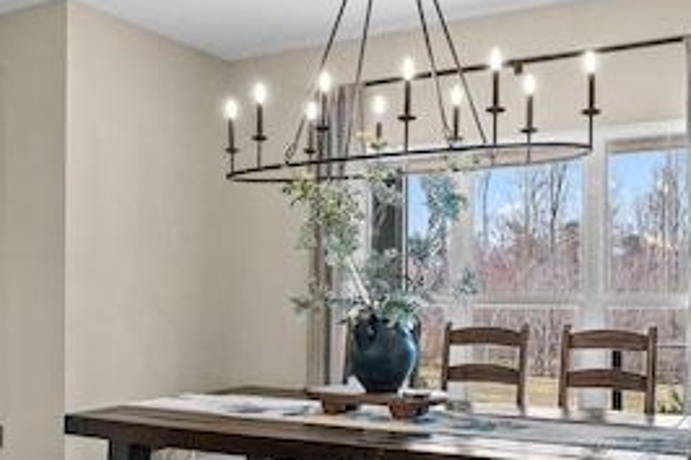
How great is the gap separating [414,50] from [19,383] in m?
2.80

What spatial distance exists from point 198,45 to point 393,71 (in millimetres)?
1278

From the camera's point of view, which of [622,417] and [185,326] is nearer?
[622,417]

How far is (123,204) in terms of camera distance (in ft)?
15.9

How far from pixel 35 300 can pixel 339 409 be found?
2289mm

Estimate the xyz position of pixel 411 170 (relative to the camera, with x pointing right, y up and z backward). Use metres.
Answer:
(0.38, 0.33, -4.77)

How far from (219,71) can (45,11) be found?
1.23m

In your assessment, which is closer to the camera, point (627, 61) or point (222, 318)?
point (627, 61)

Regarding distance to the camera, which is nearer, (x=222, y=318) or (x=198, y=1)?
(x=198, y=1)

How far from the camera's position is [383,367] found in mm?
2838

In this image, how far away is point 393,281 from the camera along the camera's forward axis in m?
2.86

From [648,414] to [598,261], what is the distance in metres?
1.40

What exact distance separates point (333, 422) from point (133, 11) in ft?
9.58

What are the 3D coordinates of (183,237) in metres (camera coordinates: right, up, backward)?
(-0.97, -0.06, -5.23)

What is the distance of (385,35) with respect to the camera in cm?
497

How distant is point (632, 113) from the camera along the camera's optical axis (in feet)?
13.6

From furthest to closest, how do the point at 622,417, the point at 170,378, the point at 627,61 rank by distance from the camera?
the point at 170,378
the point at 627,61
the point at 622,417

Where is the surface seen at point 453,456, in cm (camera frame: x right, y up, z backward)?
(30, -61, -224)

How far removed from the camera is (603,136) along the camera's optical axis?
424 cm

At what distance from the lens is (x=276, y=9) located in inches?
184

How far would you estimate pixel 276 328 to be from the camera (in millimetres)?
5225

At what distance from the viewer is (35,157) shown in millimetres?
4613

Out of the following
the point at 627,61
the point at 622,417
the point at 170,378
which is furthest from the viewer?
the point at 170,378
